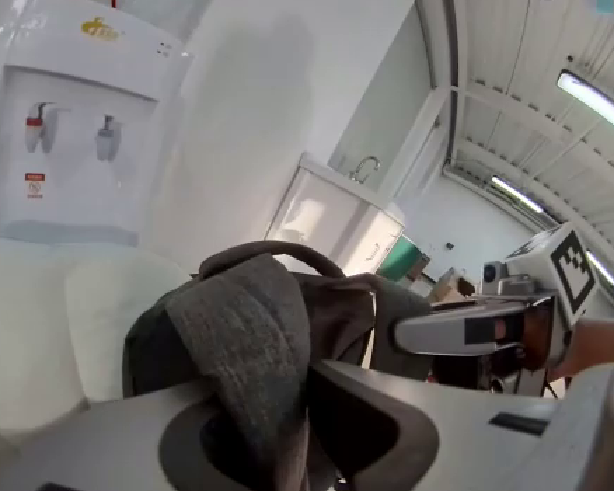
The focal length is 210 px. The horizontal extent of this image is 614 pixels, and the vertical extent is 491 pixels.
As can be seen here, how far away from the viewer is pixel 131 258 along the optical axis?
261 mm

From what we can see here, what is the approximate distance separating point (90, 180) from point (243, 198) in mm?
660

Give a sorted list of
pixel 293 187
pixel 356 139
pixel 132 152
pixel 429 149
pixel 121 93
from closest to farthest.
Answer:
1. pixel 121 93
2. pixel 132 152
3. pixel 293 187
4. pixel 356 139
5. pixel 429 149

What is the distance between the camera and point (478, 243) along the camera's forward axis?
4.125 m

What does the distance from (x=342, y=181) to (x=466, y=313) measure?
2.818 ft

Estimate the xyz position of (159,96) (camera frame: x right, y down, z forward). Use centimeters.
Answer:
(-21.9, -23.6, 24.2)

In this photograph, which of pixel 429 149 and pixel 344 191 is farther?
pixel 429 149

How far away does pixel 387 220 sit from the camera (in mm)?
1038

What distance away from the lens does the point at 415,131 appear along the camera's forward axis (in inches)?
95.42

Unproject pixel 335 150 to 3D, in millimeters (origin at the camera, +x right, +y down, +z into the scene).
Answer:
(210, -667, 1439)

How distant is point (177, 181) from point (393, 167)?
103.34 inches

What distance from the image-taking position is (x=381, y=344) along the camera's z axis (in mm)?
151

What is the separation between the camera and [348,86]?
95.5 centimetres

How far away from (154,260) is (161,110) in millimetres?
246

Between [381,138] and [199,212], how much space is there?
6.093 feet

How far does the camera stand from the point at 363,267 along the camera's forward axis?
4.076 ft

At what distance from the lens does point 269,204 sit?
40.55 inches

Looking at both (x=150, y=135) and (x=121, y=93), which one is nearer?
(x=121, y=93)

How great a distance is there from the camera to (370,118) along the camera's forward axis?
5.112ft

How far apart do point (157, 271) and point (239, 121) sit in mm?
613

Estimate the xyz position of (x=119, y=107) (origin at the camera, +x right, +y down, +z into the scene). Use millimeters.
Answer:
(-261, -207, 207)

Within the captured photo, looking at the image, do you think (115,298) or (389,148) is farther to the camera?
(389,148)

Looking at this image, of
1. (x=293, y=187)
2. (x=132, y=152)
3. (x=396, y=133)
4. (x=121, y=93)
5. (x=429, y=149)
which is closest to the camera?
(x=121, y=93)
